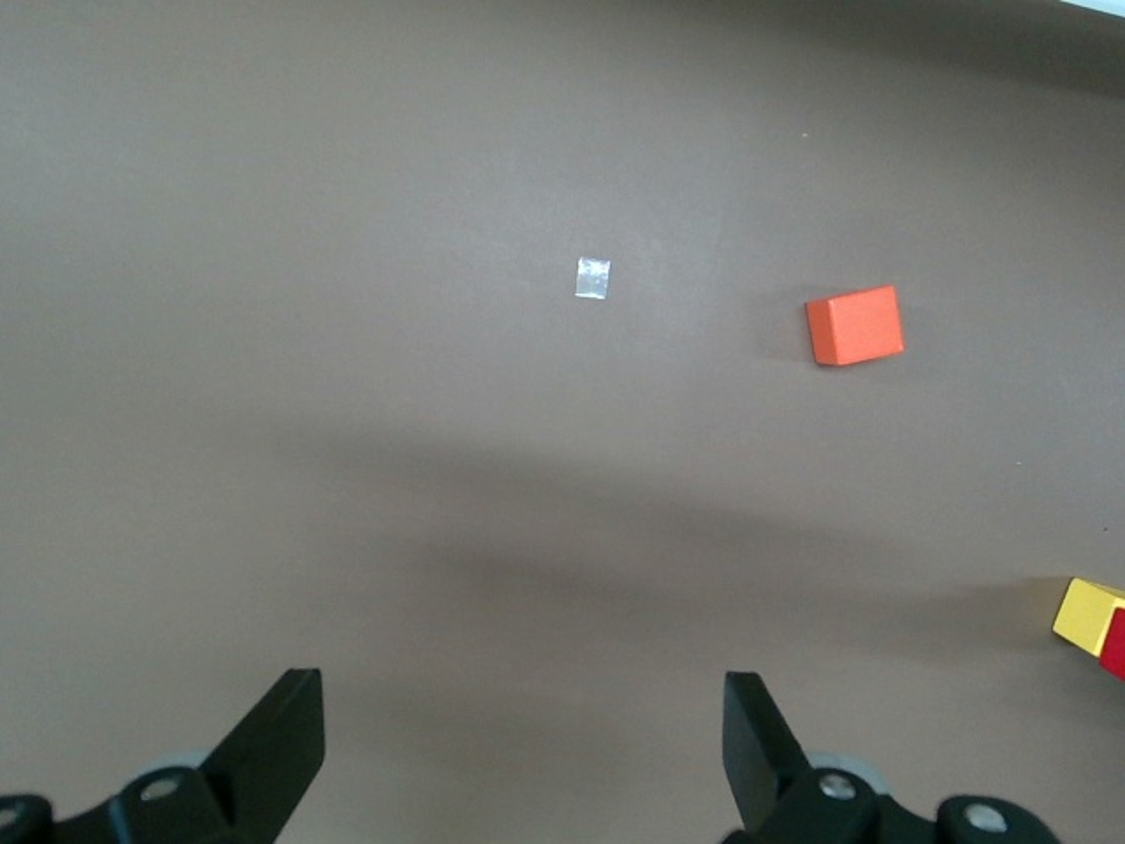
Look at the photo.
- For my lab report, what is the width of the orange cube @ column 856, row 324?
A) 6.8 cm
B) 26.9 cm
C) 13.5 cm
D) 53.5 cm
- A
- Camera-to-orange cube @ column 856, row 324 range?
A) 49.0 cm
B) 24.0 cm
C) 204.2 cm
D) 100.0 cm
- A
- For this image, determine the depth of the yellow block @ column 1088, row 612.
A) 82.1 cm
B) 23.3 cm
C) 35.4 cm
D) 53.9 cm
- D
